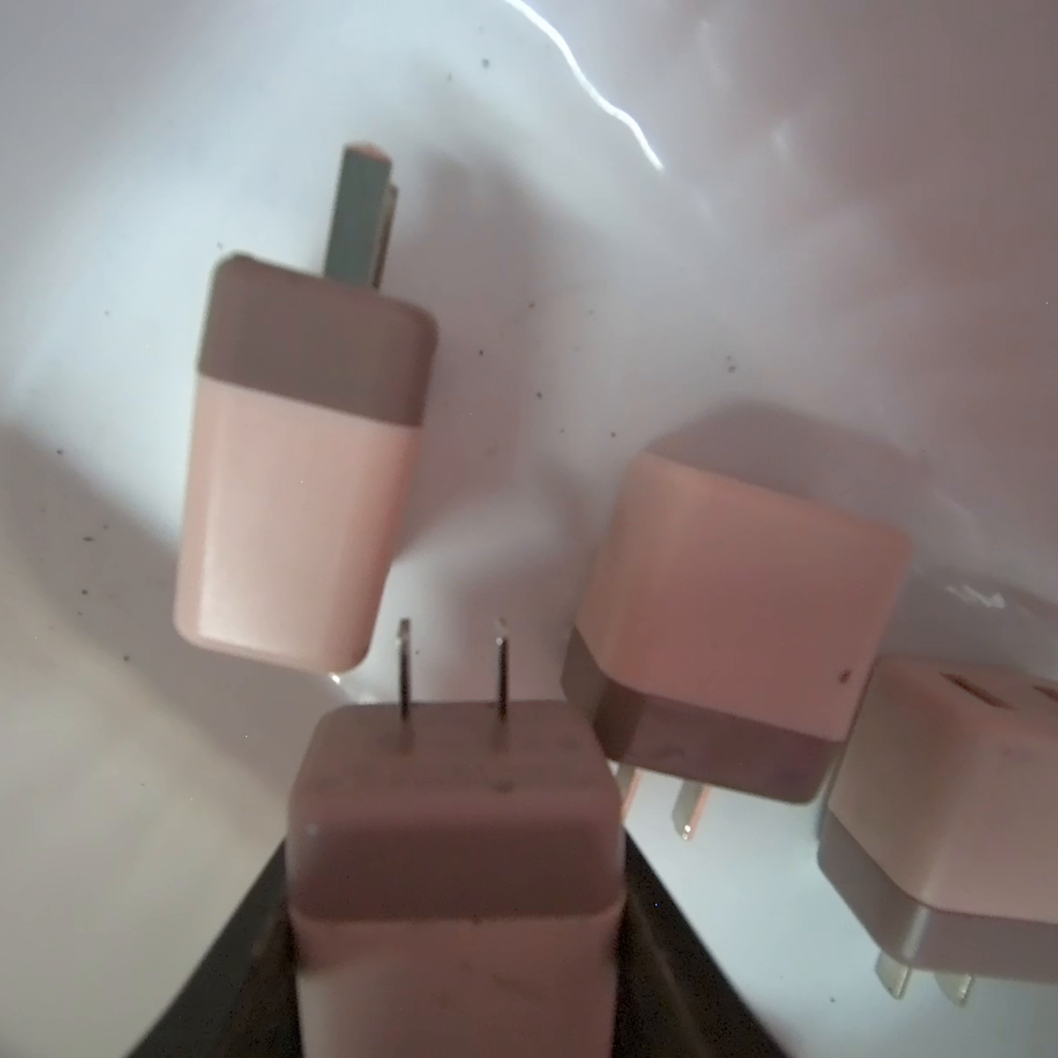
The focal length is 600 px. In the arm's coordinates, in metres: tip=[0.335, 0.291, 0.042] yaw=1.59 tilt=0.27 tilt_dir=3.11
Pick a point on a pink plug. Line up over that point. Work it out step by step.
Pink plug: at (447, 826)
Where the gripper would land: (461, 857)
Gap right in the image ≈ -0.002 m
Gap up in the image ≈ 0.022 m
Image right, in the arm's axes = (cos(yaw), sin(yaw)) = (cos(1.59), sin(1.59)) = (-0.019, 1.000)
Image up, in the arm's axes = (-sin(yaw), cos(yaw)) = (-1.000, -0.019)
Move = gap right × image right + gap up × image up = -0.002 × (-0.019, 1.000) + 0.022 × (-1.000, -0.019) = (-0.022, -0.002) m
New position = tip + move = (0.335, 0.291) + (-0.022, -0.002) = (0.313, 0.289) m
Length of the move = √((-0.022)² + (-0.002)²) = 0.022 m
Lined up before moving (within 0.02 m)? 0.022 ≥ 0.02, so no
